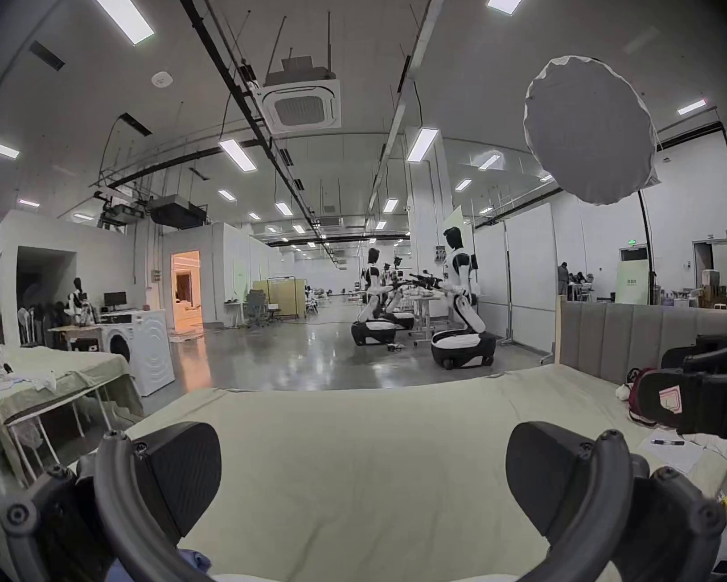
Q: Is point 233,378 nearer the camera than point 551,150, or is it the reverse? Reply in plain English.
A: When point 233,378 and point 551,150 are compared by distance to the camera, the closer is point 551,150.
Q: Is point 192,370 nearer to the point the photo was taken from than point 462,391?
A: No
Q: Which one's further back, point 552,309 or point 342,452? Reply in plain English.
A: Between point 552,309 and point 342,452, the greater distance from the camera belongs to point 552,309.
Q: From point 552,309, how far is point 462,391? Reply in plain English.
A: Point 552,309 and point 462,391 sit about 7.1 feet from each other.
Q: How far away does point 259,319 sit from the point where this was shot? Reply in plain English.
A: Relative to the camera, point 259,319 sits at a depth of 21.4 feet.
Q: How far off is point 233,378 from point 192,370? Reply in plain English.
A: Point 192,370 and point 233,378 are 2.7 feet apart.
